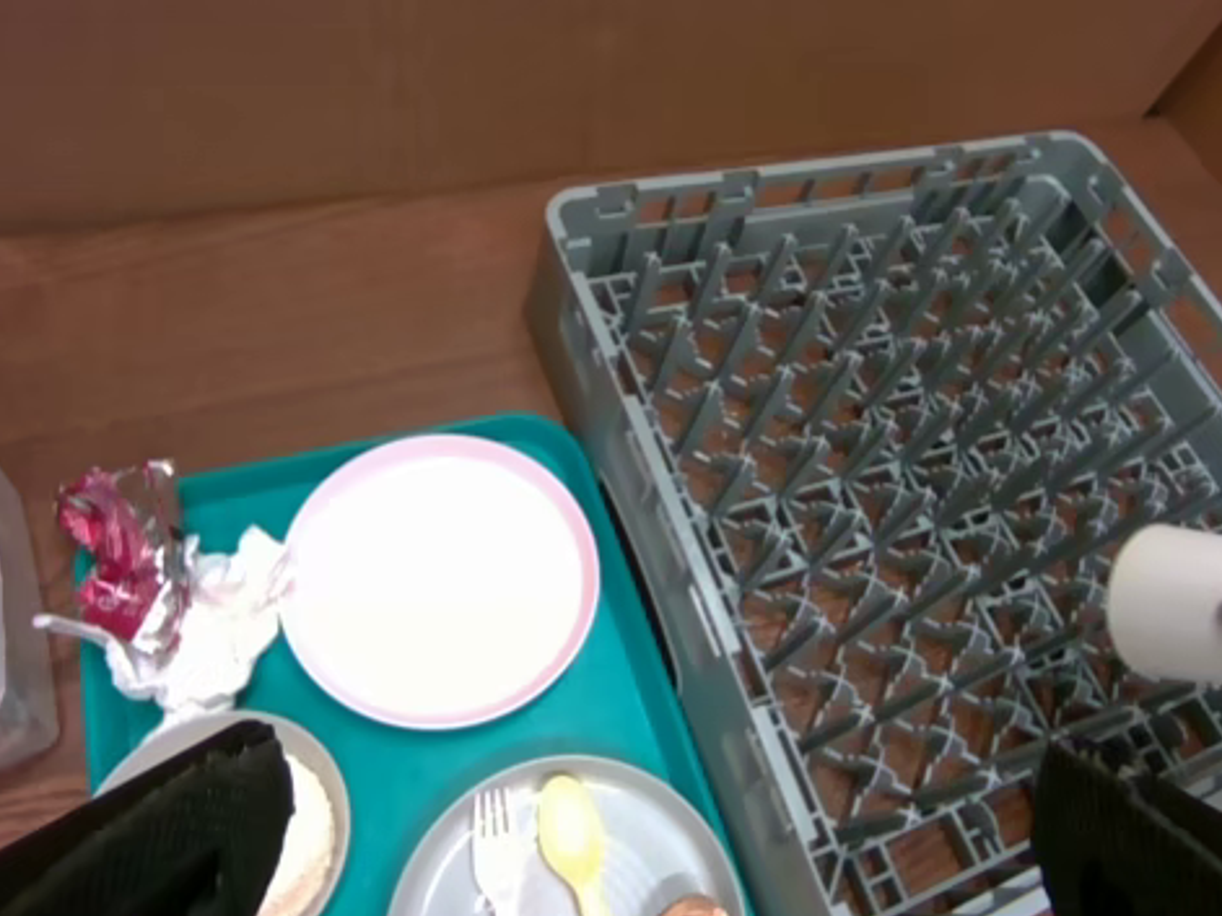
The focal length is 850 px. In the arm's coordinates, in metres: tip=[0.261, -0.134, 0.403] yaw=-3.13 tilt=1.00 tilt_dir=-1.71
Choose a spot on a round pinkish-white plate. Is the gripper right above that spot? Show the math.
Round pinkish-white plate: pixel (439, 608)
Spot straight below the gripper: (482, 912)
Error right in the picture: about -0.043 m
Error up in the picture: about 0.163 m
Picture right, in the arm's axes = (cos(yaw), sin(yaw)) = (cos(-3.13), sin(-3.13)) = (-1.000, -0.012)
Picture up, in the arm's axes = (-sin(yaw), cos(yaw)) = (0.012, -1.000)
Move = error right * picture right + error up * picture up = -0.043 * (-1.000, -0.012) + 0.163 * (0.012, -1.000) = (0.045, -0.162) m
Target = tip + move = (0.261, -0.134) + (0.045, -0.162) = (0.306, -0.296) m
Distance to move = sqrt(0.045^2 + (-0.162)^2) = 0.168 m
Lined up (within 0.02 m)? 0.168 >= 0.02, so no
